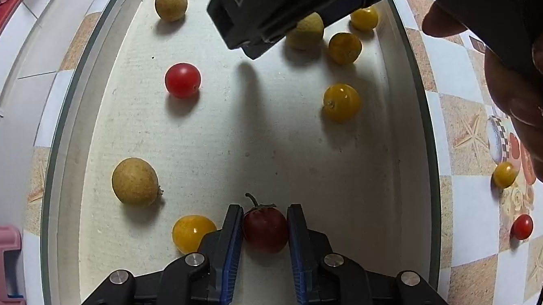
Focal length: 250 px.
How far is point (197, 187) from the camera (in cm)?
13.2
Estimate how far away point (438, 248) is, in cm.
9.7
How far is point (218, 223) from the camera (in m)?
0.127
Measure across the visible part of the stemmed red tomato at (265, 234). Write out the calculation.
Actual size ≈ 2.3 cm
Edge pixels: (264, 252), (267, 204)
Size in pixels = √((267 − 264)² + (252 − 204)²) = 48 px
